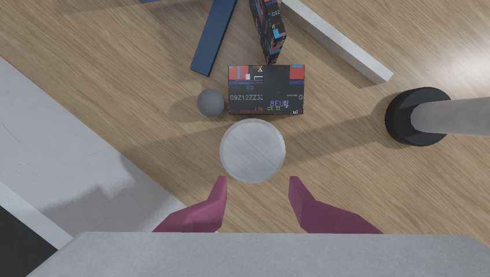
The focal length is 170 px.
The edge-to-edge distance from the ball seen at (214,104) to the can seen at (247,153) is 3.1cm.
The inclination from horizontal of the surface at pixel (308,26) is 89°.
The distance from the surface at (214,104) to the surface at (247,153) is 11.0cm.
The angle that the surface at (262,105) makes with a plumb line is 90°.
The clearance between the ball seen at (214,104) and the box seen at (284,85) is 0.7cm.
